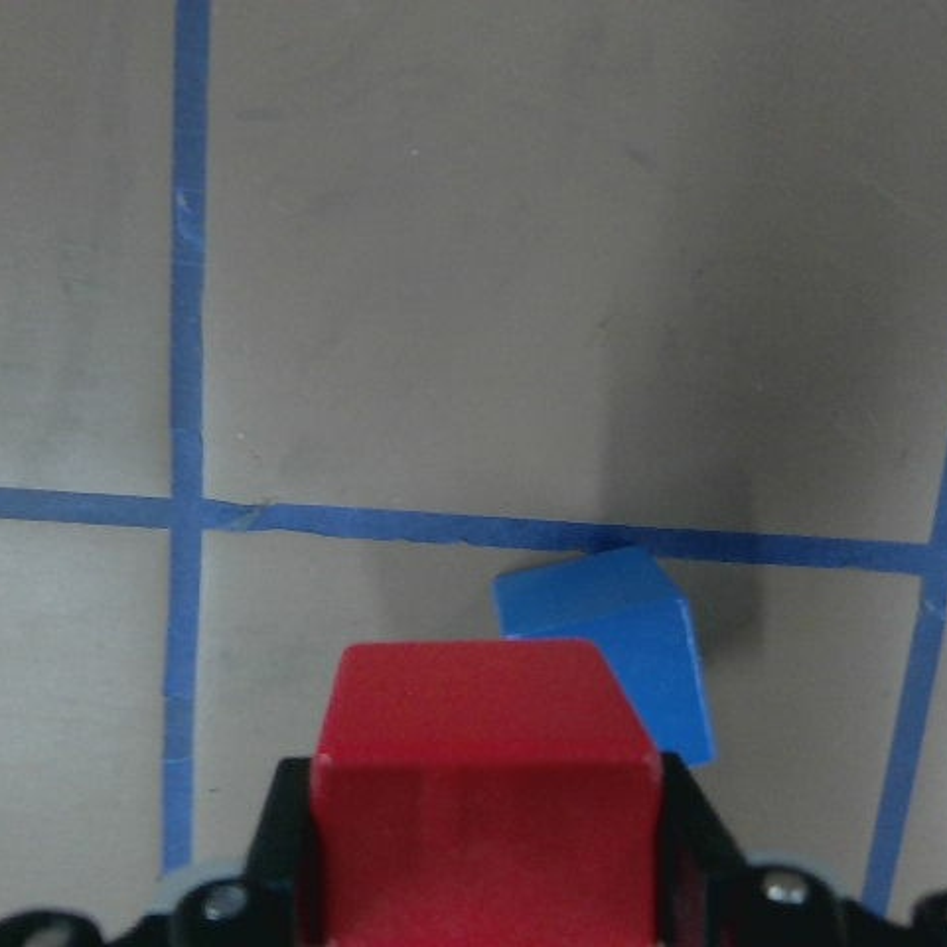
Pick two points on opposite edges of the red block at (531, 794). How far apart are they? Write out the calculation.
Real size: about 4.8 cm
Edge pixels: (312, 794), (659, 794)
Apparent size = 659 - 312 = 347 px
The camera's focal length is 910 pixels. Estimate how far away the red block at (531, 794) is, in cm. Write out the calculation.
Depth = focal length * real size / apparent size = 910 * 4.8 / 347 = 12.6 cm
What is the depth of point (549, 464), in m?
0.282
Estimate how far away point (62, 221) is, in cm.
26.9
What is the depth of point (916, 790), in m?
0.302
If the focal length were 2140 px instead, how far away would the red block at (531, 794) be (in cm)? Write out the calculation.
Depth = focal length * real size / apparent size = 2140 * 4.8 / 347 = 29.6 cm
